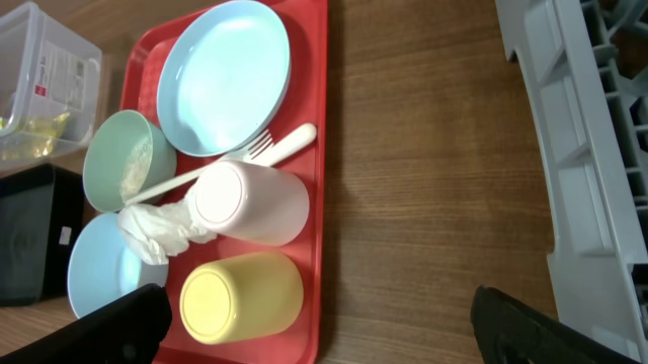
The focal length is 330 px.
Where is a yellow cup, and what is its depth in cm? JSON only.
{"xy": [241, 296], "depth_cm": 23.0}
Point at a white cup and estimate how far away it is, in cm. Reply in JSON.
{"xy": [248, 205], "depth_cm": 24.1}
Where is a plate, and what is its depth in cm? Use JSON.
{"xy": [226, 71], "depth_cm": 38.5}
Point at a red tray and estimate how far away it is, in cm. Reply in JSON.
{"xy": [287, 348], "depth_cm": 29.1}
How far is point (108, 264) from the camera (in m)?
0.391
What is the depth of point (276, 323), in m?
0.267
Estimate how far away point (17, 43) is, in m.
0.484
